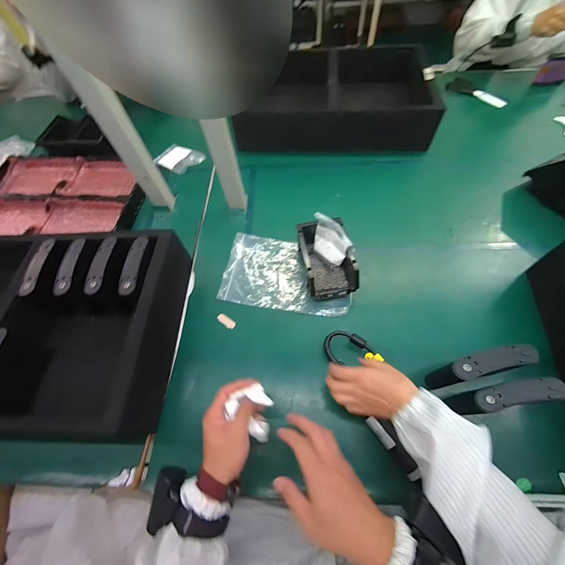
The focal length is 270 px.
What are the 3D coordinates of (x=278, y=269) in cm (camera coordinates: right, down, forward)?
(-0.9, -3.1, 62.5)

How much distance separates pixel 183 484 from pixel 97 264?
0.407 m

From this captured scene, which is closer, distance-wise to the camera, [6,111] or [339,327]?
[339,327]

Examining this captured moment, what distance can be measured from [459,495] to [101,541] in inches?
36.74

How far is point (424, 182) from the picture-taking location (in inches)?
28.35

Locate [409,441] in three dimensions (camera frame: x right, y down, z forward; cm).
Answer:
(16.0, 19.9, 33.8)

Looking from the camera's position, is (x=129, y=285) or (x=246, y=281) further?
(x=246, y=281)

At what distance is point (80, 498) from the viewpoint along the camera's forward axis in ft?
2.411

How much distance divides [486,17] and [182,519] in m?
1.628

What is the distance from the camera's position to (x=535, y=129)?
0.907m

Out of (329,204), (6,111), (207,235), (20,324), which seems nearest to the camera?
(20,324)

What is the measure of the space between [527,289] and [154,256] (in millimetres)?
775

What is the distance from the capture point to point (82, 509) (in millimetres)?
720

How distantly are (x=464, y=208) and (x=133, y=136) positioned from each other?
79.3 cm

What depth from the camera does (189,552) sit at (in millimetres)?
310

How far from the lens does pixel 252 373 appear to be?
528 mm

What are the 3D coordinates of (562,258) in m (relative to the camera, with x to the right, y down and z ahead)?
(0.529, -0.045, 0.509)

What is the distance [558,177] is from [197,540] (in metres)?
1.025

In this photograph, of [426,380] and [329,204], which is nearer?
[426,380]

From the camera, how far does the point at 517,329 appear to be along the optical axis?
53.7cm

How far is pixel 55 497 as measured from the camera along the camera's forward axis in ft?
2.604

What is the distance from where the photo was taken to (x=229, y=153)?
1.898ft

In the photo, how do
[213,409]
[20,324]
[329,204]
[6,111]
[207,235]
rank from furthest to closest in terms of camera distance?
[6,111] → [329,204] → [207,235] → [20,324] → [213,409]
